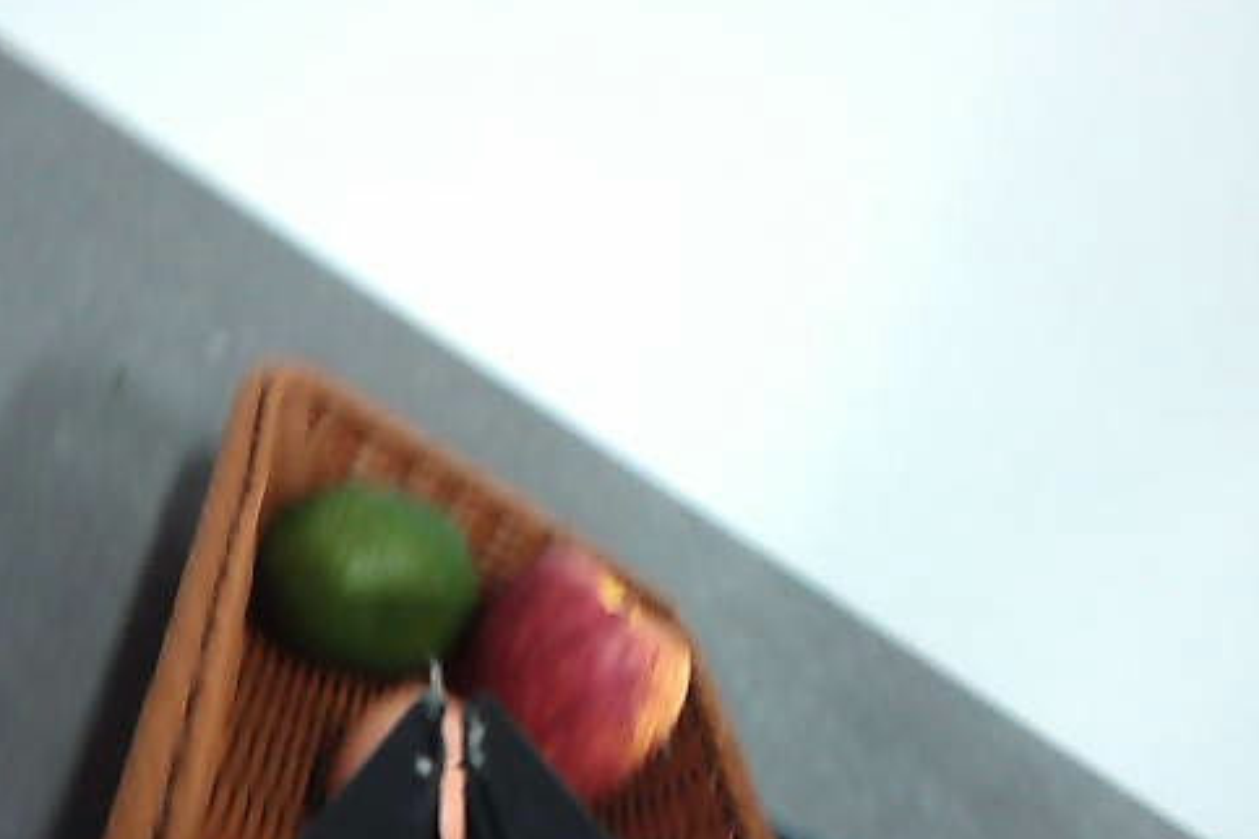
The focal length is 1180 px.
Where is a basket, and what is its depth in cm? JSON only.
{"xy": [196, 777], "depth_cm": 22.6}
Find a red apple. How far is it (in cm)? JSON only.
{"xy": [572, 652], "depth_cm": 36.0}
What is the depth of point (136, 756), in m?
0.225
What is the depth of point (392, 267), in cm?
74.5
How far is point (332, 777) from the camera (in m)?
0.311
